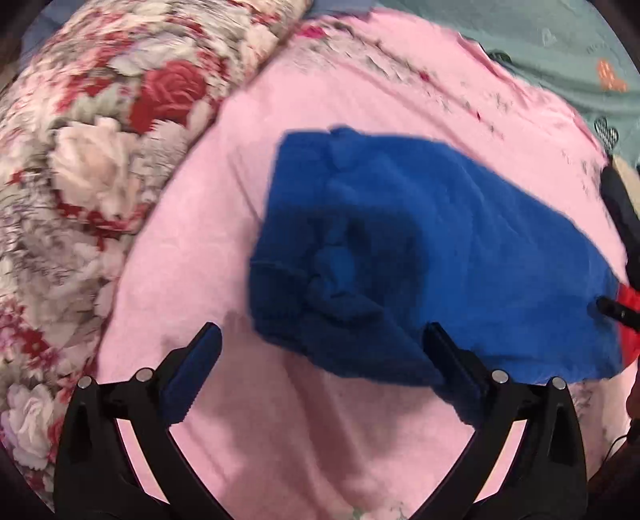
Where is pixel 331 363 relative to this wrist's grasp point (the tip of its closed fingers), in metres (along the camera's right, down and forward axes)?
(0.006, 0.013, -0.030)

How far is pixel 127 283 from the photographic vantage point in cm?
13.3

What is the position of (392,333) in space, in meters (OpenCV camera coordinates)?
(0.030, 0.032, 0.094)

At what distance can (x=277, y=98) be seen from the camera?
211mm

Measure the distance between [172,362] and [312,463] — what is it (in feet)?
0.313

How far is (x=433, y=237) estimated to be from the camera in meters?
0.111

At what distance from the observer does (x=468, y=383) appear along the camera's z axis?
6.3 centimetres

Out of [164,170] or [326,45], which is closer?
[164,170]

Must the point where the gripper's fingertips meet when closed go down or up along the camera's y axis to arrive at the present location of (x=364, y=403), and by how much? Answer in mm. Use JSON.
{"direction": "down", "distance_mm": 48}

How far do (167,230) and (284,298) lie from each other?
11.1 cm

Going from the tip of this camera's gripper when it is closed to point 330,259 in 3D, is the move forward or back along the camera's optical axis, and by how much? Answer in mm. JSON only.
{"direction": "back", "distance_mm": 25}

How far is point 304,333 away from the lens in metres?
0.104

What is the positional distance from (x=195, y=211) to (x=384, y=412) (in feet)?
0.594

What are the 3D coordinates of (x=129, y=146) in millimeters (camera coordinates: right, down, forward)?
(-123, -71, 113)

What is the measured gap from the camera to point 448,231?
11.6cm

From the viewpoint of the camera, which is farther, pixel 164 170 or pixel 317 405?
pixel 164 170

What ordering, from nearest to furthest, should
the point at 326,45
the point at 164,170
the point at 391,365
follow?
the point at 391,365, the point at 164,170, the point at 326,45

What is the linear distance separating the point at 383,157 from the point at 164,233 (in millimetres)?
154

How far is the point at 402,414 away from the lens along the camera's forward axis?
0.379ft

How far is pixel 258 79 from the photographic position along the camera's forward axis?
22.7 centimetres

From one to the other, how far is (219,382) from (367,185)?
0.133 meters

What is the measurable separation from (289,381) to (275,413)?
0.069ft

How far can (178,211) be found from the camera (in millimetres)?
160

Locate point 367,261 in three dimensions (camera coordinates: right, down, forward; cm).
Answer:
(2.2, 0.3, 10.9)

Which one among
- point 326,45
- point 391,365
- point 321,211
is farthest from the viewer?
point 326,45

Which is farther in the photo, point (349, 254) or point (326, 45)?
point (326, 45)

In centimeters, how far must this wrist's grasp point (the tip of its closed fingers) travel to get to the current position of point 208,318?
6.6
